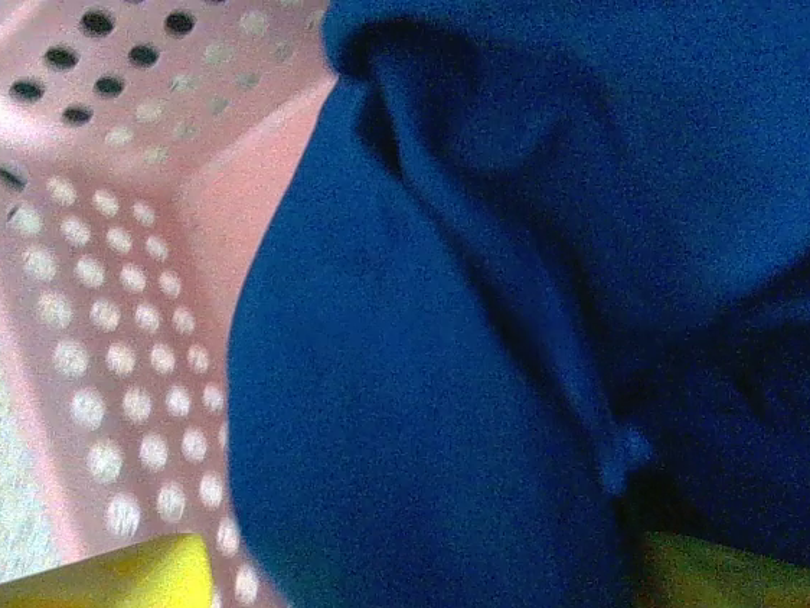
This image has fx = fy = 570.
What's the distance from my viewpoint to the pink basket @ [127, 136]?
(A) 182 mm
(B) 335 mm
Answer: A
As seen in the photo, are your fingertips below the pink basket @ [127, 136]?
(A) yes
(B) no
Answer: A
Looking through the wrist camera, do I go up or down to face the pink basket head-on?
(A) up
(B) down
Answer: A
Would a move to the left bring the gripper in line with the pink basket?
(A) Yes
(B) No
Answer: A
